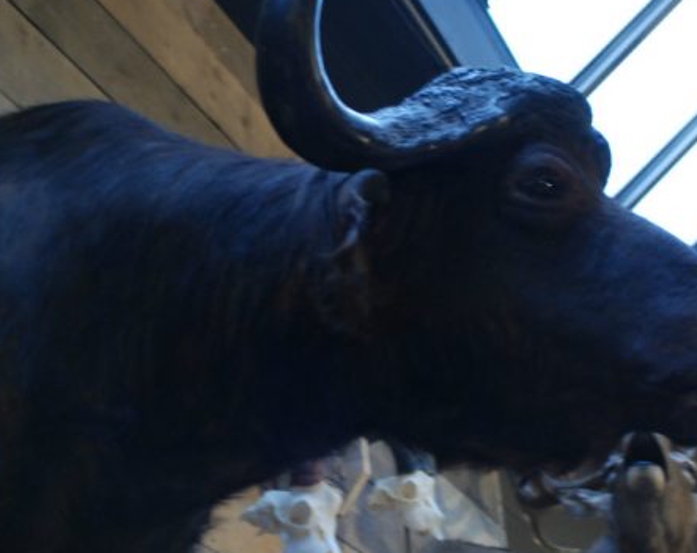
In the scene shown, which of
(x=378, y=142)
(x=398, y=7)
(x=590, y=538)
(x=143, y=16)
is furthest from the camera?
(x=590, y=538)

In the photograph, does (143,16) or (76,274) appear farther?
(143,16)

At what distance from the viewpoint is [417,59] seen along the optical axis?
2488mm

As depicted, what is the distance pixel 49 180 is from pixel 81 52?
0.43m

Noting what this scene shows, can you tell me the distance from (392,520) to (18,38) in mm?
1213

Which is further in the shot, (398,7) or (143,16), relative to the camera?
(398,7)

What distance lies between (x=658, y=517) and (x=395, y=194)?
1.95m

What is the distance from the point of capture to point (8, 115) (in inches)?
59.2

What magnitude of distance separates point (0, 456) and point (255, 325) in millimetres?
264

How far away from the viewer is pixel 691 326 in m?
1.16

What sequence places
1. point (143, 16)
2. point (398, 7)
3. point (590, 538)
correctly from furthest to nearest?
1. point (590, 538)
2. point (398, 7)
3. point (143, 16)

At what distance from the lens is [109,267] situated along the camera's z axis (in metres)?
1.32

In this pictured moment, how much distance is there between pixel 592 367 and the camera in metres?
1.21

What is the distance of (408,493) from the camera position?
1.84m

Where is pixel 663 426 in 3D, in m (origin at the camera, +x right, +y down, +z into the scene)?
(0.27, 0.13, 1.18)

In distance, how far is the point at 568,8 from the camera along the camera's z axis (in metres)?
4.26

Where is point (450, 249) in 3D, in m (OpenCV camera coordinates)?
(0.09, -0.02, 1.26)

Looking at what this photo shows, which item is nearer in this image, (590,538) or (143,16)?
(143,16)

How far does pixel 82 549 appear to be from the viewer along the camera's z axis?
1.30 m

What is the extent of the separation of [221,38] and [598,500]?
1.67m

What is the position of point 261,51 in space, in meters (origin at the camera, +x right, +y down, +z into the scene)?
(-0.07, -0.19, 1.14)

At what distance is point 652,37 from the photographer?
453 cm

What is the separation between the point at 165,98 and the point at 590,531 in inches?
159
